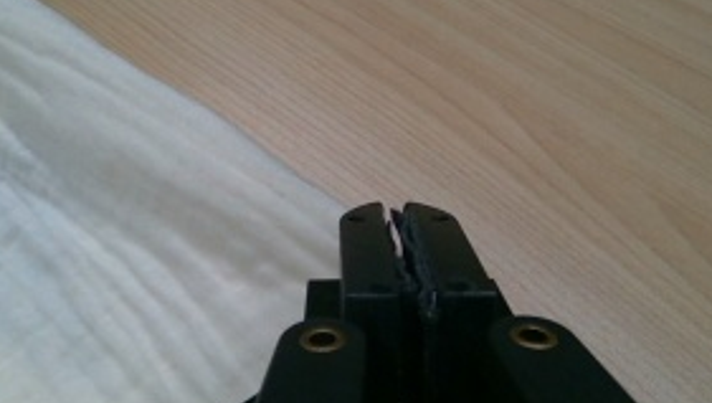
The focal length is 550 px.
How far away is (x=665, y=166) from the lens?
187mm

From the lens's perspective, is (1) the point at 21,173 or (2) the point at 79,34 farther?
(2) the point at 79,34

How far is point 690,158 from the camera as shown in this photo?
7.43 inches

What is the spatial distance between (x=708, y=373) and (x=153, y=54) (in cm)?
21.3

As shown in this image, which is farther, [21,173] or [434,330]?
[21,173]

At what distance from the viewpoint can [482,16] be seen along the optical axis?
229 mm

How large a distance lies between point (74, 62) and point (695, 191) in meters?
0.229

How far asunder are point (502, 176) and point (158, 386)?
123 millimetres

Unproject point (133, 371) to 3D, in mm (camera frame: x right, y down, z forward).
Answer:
(-60, 46, 146)

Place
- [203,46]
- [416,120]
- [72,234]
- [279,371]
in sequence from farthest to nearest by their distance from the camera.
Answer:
[203,46], [416,120], [72,234], [279,371]

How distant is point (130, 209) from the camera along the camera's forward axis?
17.5cm

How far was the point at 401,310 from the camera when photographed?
0.078m

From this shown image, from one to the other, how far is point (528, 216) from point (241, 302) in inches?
3.63

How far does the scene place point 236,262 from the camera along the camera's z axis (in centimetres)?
16.5

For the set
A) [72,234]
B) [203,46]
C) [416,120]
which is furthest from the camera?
[203,46]

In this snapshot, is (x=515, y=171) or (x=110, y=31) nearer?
(x=515, y=171)

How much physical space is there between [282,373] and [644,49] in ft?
0.702

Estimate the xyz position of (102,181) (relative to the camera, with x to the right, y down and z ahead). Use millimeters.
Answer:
(-84, -7, 181)

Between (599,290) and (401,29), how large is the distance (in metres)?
0.126

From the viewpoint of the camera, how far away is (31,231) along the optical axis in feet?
0.557

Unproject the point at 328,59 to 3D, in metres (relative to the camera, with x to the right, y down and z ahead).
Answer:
(-0.011, -0.055, 0.214)

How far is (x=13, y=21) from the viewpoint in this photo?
0.226 m

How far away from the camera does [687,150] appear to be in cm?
19.1
